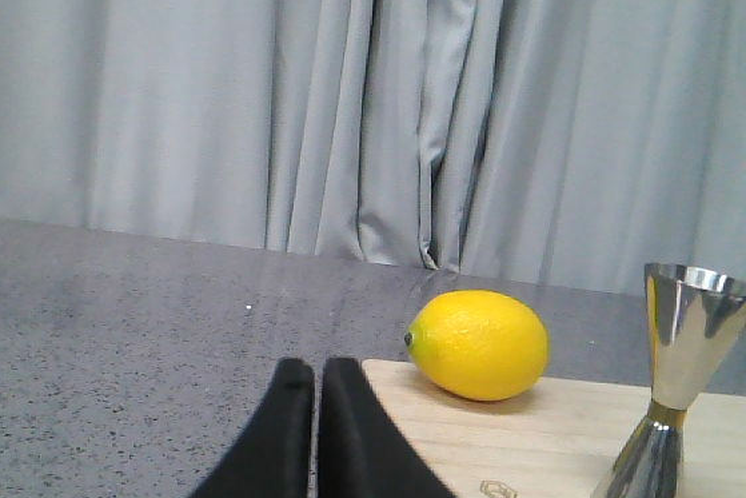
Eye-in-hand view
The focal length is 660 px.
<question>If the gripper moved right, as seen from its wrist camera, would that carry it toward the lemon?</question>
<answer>yes</answer>
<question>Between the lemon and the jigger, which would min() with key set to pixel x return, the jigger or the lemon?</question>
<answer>the lemon</answer>
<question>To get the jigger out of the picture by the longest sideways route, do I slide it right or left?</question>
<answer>left</answer>
